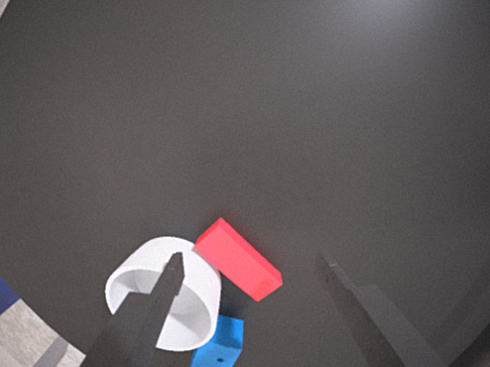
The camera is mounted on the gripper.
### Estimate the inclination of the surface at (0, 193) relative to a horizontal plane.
0°

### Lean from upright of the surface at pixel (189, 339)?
1°

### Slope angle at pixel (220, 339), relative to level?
89°

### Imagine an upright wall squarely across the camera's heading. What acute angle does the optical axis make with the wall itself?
12°

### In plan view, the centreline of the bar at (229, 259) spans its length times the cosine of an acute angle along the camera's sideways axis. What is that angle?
46°

